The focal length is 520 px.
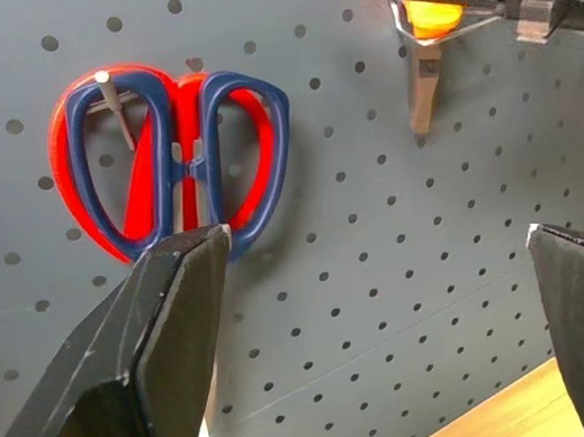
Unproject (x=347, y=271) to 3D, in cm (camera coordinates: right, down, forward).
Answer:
(3.4, 3.1, 30.8)

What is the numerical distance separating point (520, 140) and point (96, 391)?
31.9 centimetres

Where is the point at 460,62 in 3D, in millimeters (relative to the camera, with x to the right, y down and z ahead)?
(95, -89, 282)

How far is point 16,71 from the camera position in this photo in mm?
221

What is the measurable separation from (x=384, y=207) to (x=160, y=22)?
15.5 centimetres

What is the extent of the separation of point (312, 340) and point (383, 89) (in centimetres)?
15.5

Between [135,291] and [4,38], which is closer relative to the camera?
[135,291]

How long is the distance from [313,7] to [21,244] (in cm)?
17.5

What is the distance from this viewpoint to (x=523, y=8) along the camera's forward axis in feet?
0.420

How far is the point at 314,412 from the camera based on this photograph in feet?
1.118

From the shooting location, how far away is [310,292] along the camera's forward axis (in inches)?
11.95

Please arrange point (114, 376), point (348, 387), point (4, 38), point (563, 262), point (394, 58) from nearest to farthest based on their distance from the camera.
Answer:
point (114, 376), point (563, 262), point (4, 38), point (394, 58), point (348, 387)

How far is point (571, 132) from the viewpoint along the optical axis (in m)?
0.334

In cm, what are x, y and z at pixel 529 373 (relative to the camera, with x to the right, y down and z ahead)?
(18.6, 12.2, 39.1)

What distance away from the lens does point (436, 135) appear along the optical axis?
0.294m

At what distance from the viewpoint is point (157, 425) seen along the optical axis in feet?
0.226

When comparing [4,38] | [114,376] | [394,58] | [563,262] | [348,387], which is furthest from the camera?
[348,387]

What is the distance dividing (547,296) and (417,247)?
0.738 feet

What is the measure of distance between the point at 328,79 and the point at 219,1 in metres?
0.064

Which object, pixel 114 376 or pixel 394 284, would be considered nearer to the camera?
pixel 114 376

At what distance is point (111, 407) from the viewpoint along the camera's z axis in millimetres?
64

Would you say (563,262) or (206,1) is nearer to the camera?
(563,262)

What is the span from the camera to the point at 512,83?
11.95 inches
